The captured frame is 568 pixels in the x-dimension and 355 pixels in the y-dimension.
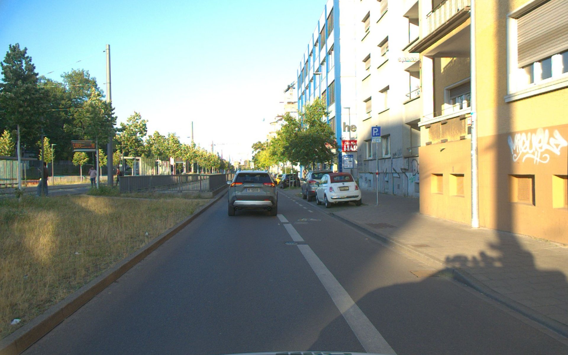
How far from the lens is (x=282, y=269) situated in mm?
7758

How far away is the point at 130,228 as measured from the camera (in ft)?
40.6

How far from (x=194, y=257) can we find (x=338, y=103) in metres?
36.7

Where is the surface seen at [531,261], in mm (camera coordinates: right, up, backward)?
(3823, -1298, -7527)

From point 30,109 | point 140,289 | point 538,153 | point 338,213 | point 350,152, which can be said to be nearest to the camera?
point 140,289

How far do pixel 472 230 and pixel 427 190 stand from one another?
15.2ft

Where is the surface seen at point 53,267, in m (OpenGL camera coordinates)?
(-3.76, -1.42, -7.64)

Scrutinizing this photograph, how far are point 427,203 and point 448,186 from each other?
68.2 inches

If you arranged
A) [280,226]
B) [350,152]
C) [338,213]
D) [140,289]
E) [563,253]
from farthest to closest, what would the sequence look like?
[350,152] > [338,213] > [280,226] > [563,253] > [140,289]

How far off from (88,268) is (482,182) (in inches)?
363

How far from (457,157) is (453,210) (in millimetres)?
1466

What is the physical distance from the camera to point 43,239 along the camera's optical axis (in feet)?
34.8

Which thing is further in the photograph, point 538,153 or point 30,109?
point 30,109

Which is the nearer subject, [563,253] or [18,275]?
[18,275]

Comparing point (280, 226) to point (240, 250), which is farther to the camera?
point (280, 226)

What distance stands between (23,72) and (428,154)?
15856 millimetres

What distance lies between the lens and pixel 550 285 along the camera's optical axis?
245 inches

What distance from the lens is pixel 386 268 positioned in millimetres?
7779

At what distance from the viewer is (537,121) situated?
9.72 m

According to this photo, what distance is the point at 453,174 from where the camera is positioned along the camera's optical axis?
45.5 ft

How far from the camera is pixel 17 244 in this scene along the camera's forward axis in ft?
33.9

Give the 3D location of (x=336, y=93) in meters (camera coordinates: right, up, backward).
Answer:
(4.43, 7.11, -44.22)

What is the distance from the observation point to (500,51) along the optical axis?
36.4 feet
